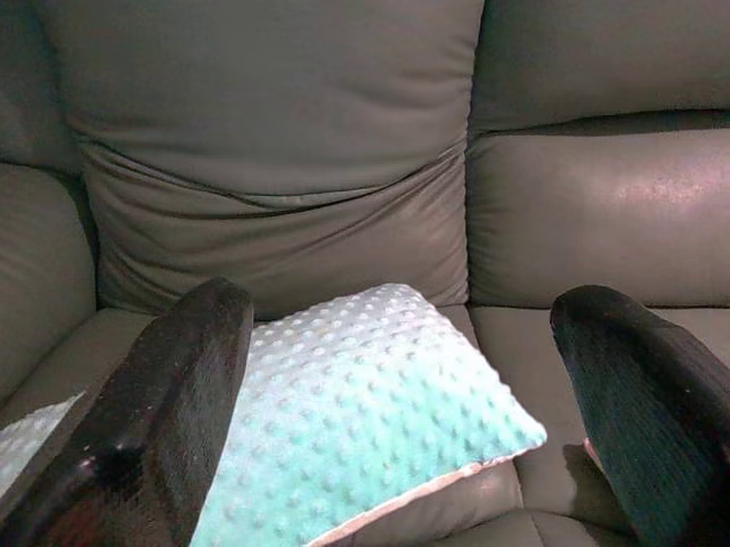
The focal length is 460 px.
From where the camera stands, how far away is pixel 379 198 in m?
0.585

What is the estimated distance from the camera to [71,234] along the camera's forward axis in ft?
1.967

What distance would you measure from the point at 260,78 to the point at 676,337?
1.656 feet

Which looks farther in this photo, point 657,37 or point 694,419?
point 657,37

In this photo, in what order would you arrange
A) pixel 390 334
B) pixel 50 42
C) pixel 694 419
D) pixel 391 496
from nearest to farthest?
pixel 694 419 → pixel 391 496 → pixel 390 334 → pixel 50 42

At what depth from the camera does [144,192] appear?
55.1 centimetres

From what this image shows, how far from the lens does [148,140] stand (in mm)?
529

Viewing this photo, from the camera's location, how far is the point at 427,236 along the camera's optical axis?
0.616 metres

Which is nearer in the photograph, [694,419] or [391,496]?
[694,419]

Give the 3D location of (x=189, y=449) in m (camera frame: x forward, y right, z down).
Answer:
(0.069, -0.027, 0.026)

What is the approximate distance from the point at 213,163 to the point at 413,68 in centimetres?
25.3

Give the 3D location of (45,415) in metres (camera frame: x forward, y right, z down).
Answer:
(0.372, -0.264, 0.115)

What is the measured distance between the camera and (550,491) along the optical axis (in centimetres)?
44.3

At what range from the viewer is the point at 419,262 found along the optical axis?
61.7 cm

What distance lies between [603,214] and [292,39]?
0.444 meters

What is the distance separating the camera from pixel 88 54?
505 millimetres

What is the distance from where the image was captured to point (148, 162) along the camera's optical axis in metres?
0.538

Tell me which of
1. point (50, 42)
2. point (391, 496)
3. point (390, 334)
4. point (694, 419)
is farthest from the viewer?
point (50, 42)

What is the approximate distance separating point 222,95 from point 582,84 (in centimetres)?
43.0

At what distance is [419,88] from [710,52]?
0.340 meters

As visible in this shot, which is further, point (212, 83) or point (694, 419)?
point (212, 83)

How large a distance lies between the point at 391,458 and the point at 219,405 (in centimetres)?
29.0

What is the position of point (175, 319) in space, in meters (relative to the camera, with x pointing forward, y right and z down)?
(0.077, -0.033, 0.008)
